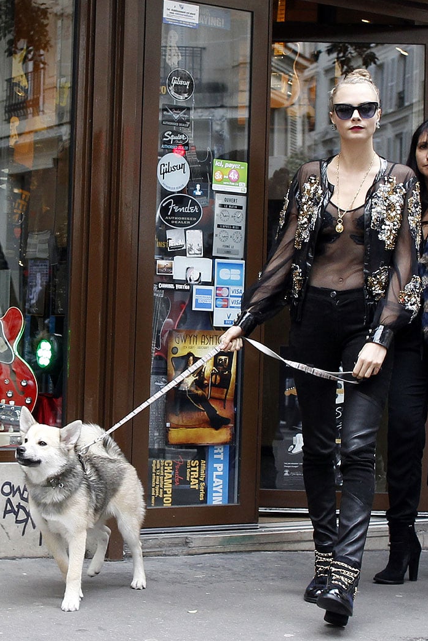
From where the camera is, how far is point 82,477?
418cm

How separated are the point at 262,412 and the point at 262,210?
1.44 metres

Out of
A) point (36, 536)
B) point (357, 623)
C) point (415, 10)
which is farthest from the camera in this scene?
point (415, 10)

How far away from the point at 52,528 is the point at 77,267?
61.6 inches

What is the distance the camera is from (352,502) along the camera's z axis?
149 inches

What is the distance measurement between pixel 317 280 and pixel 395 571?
1631 mm

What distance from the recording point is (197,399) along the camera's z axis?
5551 mm

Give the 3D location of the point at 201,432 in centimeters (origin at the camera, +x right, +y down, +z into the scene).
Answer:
(-8, 67, 554)

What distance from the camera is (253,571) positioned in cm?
497

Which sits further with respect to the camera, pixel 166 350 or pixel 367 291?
pixel 166 350

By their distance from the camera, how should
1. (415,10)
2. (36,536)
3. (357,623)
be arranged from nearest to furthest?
(357,623)
(36,536)
(415,10)

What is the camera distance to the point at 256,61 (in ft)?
18.3

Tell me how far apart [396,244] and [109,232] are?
182cm

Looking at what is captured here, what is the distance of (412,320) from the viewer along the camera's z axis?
4250mm

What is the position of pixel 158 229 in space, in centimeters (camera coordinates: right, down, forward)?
(-32, -53, 541)

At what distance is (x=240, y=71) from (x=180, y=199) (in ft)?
2.90

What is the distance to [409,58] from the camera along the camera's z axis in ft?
21.2

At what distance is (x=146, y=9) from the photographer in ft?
17.1

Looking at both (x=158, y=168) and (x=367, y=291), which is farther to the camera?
(x=158, y=168)

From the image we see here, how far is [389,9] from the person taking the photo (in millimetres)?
6046

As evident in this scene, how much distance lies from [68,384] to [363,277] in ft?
6.26

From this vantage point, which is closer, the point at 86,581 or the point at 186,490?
the point at 86,581

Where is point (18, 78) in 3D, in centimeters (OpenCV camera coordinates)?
(-113, -140, 537)
